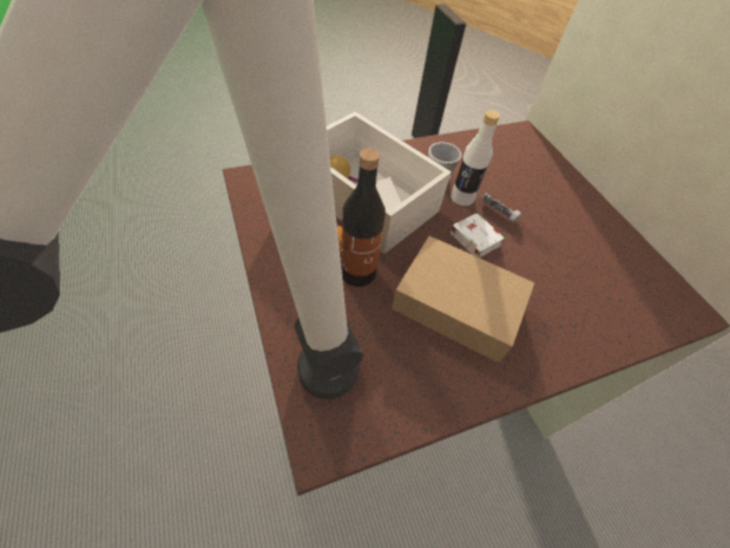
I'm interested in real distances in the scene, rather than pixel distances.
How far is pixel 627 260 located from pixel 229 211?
185.8 centimetres

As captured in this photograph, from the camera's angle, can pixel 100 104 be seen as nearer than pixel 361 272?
Yes

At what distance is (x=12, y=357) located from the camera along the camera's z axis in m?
1.60

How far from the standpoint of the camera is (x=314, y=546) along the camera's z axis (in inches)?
51.19

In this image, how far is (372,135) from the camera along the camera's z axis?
38.18 inches

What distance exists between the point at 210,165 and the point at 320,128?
2.33m

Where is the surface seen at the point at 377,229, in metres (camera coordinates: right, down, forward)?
(0.023, -0.078, 0.690)

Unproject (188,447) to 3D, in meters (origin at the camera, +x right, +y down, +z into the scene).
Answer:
(-0.649, 0.634, 1.450)

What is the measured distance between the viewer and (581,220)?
0.98 m

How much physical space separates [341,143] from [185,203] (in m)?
1.49

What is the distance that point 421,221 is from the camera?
92.2cm

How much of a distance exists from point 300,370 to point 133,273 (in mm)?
1570

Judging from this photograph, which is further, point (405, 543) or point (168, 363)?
point (168, 363)

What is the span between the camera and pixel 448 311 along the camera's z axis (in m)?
0.72

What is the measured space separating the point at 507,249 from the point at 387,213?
31.9 cm

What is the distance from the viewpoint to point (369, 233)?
686 mm

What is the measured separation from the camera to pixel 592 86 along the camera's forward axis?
3.284ft

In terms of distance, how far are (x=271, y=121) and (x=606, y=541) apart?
176.3 centimetres

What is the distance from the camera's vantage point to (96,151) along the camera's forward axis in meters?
0.23

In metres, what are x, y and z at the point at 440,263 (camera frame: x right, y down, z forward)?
(0.150, -0.020, 0.779)

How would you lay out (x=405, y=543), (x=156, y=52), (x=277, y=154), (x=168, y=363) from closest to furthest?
(x=156, y=52), (x=277, y=154), (x=405, y=543), (x=168, y=363)

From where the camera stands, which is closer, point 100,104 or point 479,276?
point 100,104

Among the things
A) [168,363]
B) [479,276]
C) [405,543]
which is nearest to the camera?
[479,276]
